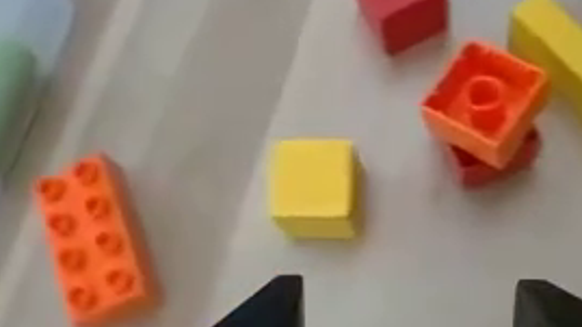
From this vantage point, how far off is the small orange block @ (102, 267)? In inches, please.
11
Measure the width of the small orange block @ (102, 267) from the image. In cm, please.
3
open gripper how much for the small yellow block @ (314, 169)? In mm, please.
32
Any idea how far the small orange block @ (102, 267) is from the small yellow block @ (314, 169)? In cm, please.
9
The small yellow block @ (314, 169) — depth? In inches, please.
10
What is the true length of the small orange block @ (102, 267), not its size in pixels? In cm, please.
6
